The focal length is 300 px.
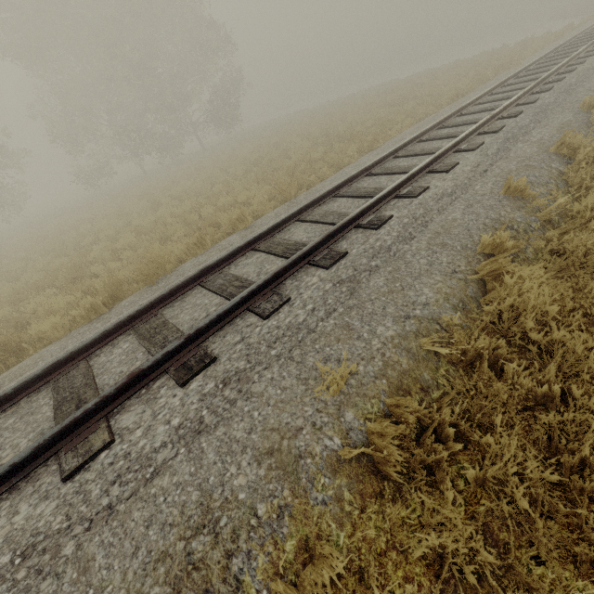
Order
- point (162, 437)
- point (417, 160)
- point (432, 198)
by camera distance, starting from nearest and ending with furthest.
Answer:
point (162, 437)
point (432, 198)
point (417, 160)

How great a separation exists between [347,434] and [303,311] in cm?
160

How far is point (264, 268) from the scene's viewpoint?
4.94m

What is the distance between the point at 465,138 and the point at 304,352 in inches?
272

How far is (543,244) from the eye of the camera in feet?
13.3

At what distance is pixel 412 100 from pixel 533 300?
19298 millimetres

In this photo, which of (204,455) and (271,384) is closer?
(204,455)

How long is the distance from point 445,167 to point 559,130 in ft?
9.22

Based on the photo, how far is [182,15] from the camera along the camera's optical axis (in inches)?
1025

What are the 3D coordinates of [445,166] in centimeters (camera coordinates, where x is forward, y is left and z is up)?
(609, -305, 267)

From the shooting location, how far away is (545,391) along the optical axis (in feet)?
8.30

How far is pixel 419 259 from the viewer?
411 centimetres

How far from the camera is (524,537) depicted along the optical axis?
6.68 feet

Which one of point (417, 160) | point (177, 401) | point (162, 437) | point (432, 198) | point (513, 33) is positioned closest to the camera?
point (162, 437)

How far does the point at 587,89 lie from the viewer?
26.8 ft

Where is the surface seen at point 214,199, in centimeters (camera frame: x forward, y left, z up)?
(1148, 318, 379)

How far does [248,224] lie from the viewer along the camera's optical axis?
7.45 metres

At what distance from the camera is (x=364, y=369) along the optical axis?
294 cm

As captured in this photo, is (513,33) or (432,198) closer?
(432,198)

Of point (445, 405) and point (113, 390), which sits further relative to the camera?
point (113, 390)

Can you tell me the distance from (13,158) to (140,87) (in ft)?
37.0
